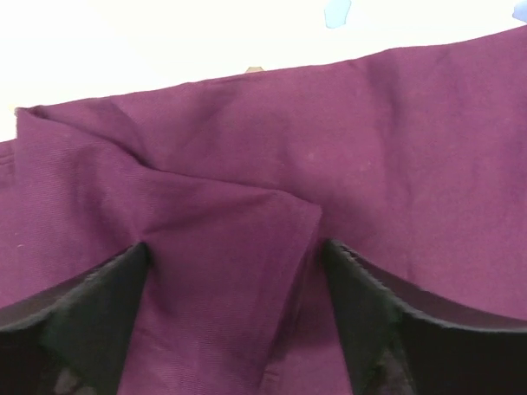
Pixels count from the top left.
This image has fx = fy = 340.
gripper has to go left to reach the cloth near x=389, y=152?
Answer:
no
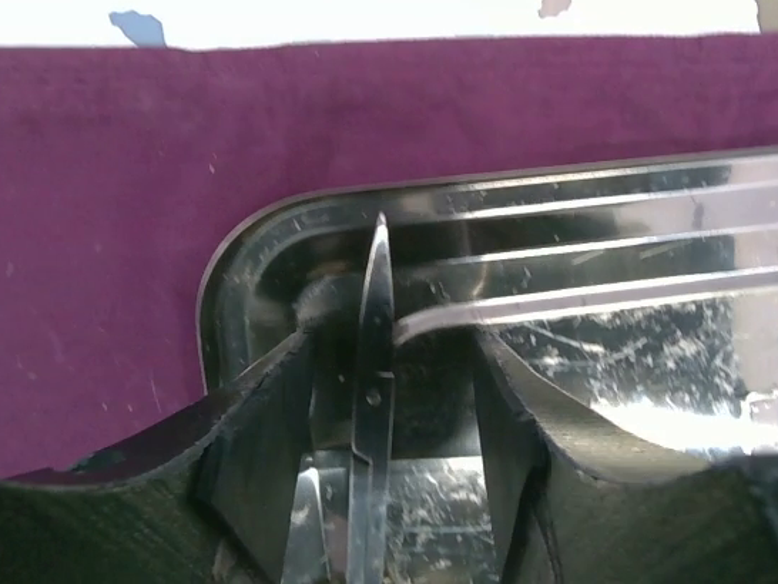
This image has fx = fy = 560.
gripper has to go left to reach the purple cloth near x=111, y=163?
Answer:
yes
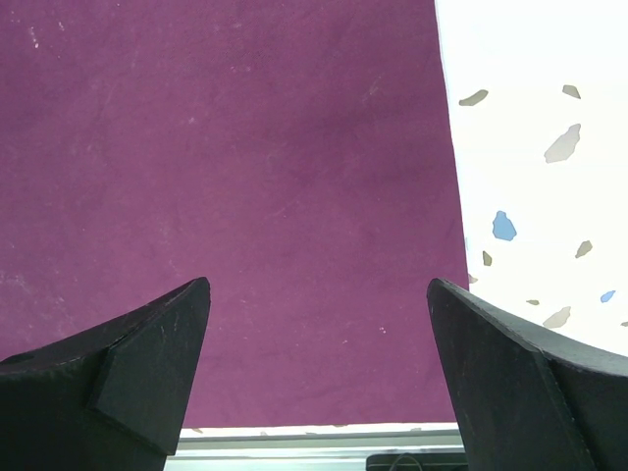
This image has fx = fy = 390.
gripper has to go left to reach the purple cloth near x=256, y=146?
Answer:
yes
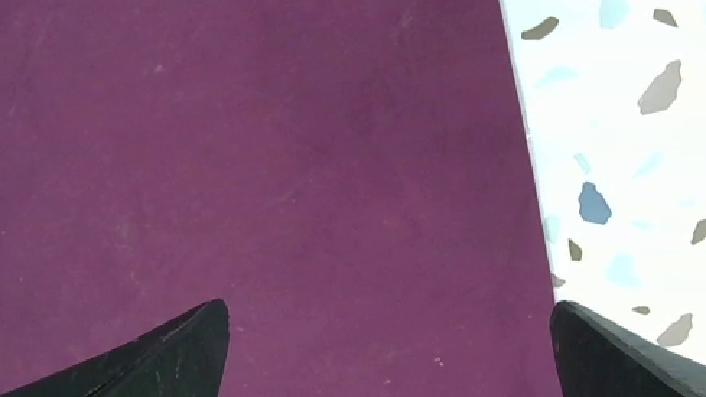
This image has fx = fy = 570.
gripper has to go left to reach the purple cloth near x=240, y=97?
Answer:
yes
